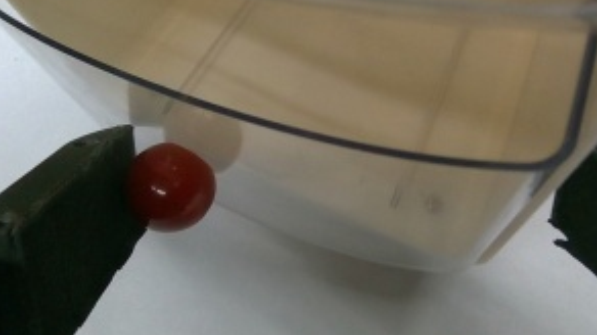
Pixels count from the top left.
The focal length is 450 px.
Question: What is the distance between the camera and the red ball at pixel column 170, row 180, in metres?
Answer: That's 0.086 metres.

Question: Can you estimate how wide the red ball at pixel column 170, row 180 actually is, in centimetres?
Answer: I'd put it at 1.8 centimetres.

